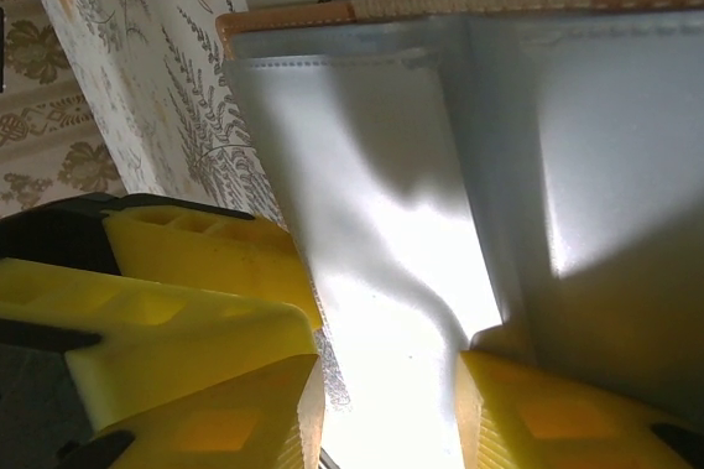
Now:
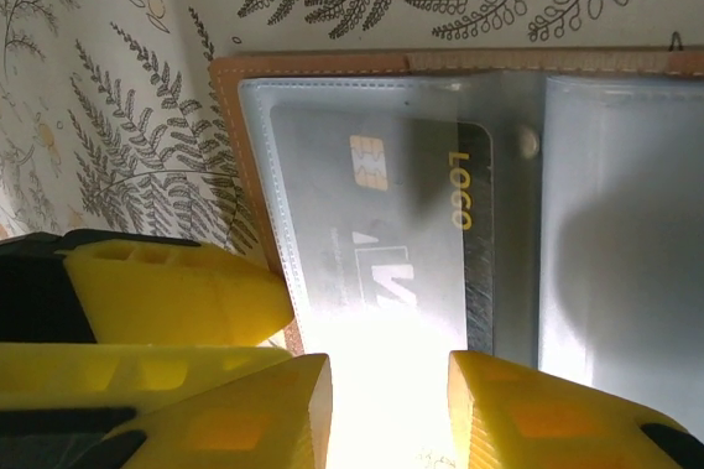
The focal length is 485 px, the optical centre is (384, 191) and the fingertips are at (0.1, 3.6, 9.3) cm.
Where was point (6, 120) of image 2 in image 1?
[138, 99]
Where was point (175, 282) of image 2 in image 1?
[208, 251]
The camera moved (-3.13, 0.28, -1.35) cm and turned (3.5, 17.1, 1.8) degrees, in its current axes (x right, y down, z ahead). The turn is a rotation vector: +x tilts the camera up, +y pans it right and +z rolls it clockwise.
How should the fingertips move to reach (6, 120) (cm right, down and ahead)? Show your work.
Match in image 1: (138, 99)
Lens distortion: small
Without the rotation = (138, 99) rotated by (-3.5, -17.1, -1.8) degrees = (-83, 124)
Shift in x = -83 - 6 = -89 px
Pixels from centre = -83 - 384 = -467 px
Depth = (focal length * move right - pixels from centre * move ahead) / shift = (485 * (-3.13) - (-467) * (-1.35)) / (-89) = (-1518.05 - 630.45) / (-89) = -2148.5 / (-89) = 24.1 cm
Right of the camera: about -19.1 cm
Down from the camera: about -3.6 cm
From the fingertips = (right, down, depth) - fingertips = (-19.1, -3.6, 24.1) - (0.1, 3.6, 9.3) = (-19.2, -7.2, 14.8) cm
Between the fingers? no
